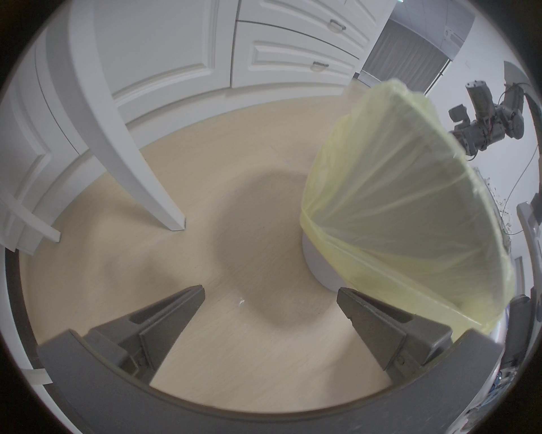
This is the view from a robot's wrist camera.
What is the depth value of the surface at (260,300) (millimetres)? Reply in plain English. The surface at (260,300) sits about 206 mm away.
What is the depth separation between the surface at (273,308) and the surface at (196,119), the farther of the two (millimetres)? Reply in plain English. Approximately 130 mm.
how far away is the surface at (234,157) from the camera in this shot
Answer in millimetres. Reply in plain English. I'd estimate 314 mm.
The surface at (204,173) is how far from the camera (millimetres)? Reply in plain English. It's 282 mm away.
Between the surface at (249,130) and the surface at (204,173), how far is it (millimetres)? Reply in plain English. Roughly 188 mm.
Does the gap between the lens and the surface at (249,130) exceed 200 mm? yes
